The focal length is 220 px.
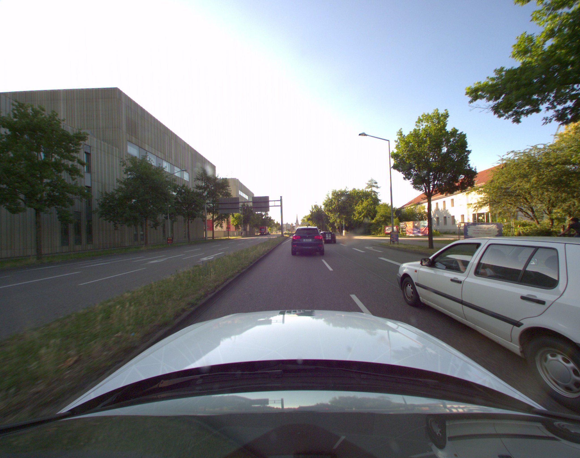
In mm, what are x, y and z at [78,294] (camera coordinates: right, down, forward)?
(-5394, 1660, 5438)

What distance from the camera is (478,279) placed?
2.72m

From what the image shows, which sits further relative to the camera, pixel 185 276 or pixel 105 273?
pixel 105 273

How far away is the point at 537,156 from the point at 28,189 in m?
32.0

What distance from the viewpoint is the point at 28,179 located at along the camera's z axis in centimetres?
1287

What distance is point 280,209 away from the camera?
136 feet

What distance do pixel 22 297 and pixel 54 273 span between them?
5.85 metres

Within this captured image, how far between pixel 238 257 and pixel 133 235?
3060 centimetres

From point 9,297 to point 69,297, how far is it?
1.87 meters

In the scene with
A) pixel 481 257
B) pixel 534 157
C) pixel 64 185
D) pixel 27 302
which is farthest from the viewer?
pixel 64 185

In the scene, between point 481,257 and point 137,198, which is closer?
point 481,257

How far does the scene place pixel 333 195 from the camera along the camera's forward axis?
43.6 metres

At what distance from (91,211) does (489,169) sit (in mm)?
35909

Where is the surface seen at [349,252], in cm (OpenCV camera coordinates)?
(370, 162, 1453)

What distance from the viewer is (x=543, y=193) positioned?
14725 millimetres

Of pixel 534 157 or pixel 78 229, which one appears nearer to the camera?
pixel 534 157

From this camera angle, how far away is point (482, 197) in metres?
17.8

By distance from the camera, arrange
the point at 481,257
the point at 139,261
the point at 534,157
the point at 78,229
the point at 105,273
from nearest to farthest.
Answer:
the point at 481,257, the point at 105,273, the point at 139,261, the point at 534,157, the point at 78,229

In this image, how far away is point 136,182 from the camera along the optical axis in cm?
2149

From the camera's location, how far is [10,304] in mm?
4957

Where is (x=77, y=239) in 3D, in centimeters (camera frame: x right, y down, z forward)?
(-2374, 130, 2385)

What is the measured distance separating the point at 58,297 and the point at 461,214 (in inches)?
2101

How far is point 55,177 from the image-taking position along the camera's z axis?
45.5ft
